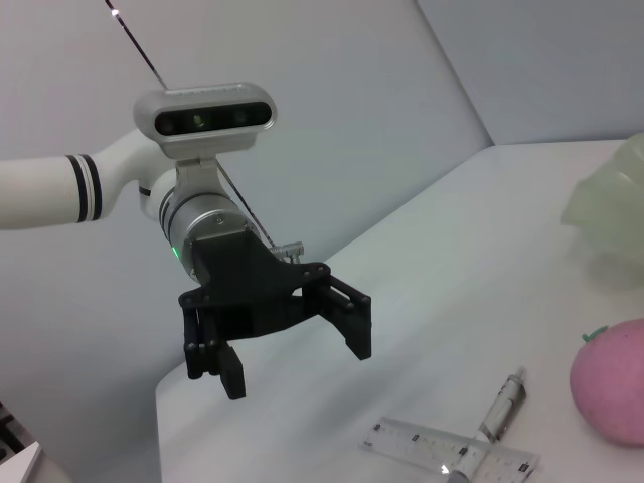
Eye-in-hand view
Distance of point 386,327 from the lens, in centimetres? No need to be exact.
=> Point 386,327 sits about 59 centimetres away.
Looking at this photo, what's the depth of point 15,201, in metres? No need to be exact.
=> I'd estimate 0.44 metres.
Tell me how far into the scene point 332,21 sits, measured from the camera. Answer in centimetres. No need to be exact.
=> It's roughly 84 centimetres from the lens.
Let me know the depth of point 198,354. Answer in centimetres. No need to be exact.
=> Around 35 centimetres.
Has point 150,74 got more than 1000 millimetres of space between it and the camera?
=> No
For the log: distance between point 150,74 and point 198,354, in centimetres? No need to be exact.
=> Roughly 54 centimetres in a straight line.
